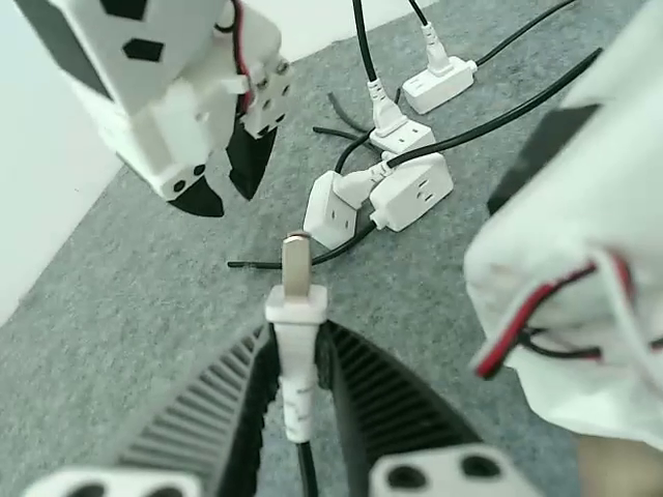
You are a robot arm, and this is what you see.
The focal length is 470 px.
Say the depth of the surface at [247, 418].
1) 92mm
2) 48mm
1)
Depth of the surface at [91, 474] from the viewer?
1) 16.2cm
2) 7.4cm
2)
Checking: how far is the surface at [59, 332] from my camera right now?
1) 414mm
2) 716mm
1)
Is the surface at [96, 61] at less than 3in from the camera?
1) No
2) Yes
1)
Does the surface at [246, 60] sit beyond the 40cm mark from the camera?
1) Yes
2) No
2)
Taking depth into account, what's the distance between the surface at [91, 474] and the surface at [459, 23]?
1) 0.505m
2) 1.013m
1)
